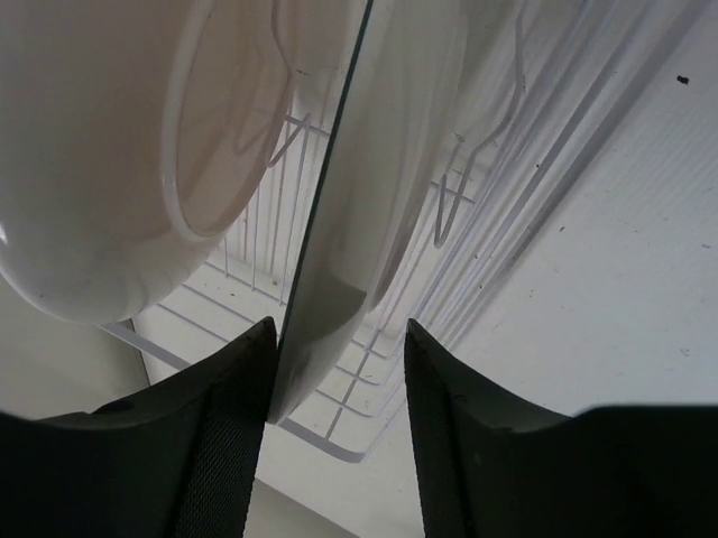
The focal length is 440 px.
[request] is pixel (539, 204) more distant from the lens than pixel (532, 24)
[reply] yes
[request] Between pixel (277, 513) and pixel (471, 382), which is nearer the lens?
[reply] pixel (471, 382)
[request] In this picture, how far from the camera is pixel (259, 304)? I need it in metres. Number only.
[reply] 0.473
